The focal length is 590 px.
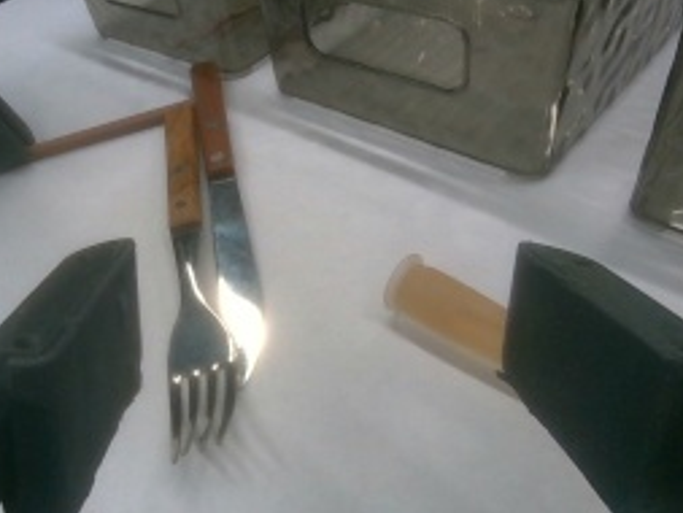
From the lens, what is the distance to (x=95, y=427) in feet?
0.248

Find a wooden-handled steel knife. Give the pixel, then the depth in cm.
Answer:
(230,222), 24.1 cm

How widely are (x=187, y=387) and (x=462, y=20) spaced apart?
160 millimetres

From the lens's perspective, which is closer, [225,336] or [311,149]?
[225,336]

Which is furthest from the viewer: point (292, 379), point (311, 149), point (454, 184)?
point (311, 149)

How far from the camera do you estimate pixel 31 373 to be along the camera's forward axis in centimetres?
6.1

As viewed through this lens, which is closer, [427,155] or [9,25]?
[427,155]

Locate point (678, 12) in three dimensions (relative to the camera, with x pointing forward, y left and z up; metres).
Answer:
(0.296, -0.159, 0.117)

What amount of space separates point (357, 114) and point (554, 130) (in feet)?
0.303

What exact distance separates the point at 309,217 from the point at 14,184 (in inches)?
6.33

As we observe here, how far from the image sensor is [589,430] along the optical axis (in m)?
0.085

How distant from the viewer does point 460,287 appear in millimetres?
197

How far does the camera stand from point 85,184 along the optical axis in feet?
0.912

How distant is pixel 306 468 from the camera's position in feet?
0.567

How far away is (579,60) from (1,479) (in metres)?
0.216

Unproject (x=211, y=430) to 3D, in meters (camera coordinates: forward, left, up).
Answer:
(0.182, 0.041, -0.055)

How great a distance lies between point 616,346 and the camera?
3.08 inches

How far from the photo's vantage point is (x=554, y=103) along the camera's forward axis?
22.0 cm

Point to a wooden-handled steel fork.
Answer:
[195,319]
